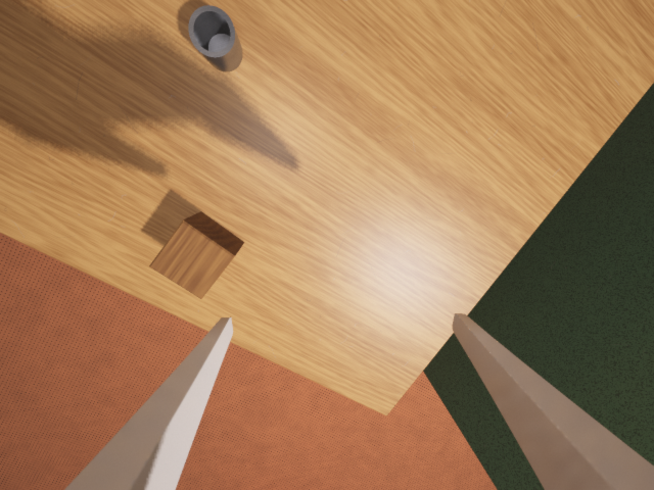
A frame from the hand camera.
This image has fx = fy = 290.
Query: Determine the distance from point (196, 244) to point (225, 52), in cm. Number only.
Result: 13.7
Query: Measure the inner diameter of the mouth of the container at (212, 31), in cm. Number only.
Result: 2.4
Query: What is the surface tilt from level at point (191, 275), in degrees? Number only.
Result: 0
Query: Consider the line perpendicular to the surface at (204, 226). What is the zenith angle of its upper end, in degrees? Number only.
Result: 90
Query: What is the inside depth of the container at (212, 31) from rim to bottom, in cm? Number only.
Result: 3.2
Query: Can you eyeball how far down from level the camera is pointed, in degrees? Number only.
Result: 74
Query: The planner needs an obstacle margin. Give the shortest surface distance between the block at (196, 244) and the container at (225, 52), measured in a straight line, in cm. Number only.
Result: 11.5
